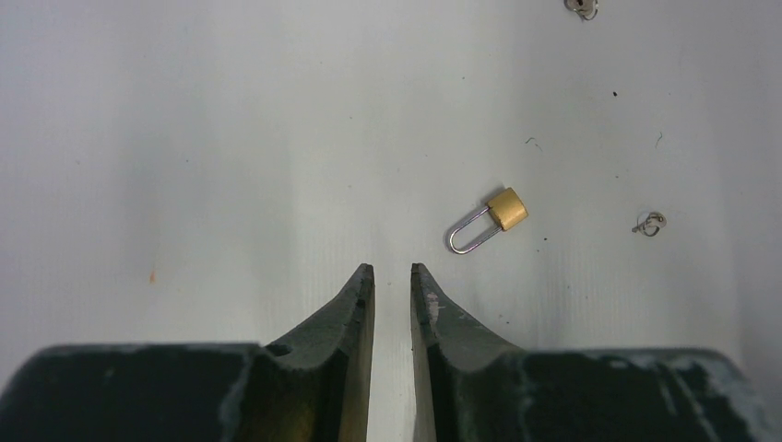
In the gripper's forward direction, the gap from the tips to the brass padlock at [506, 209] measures 142 mm.
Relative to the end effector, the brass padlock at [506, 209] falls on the right.
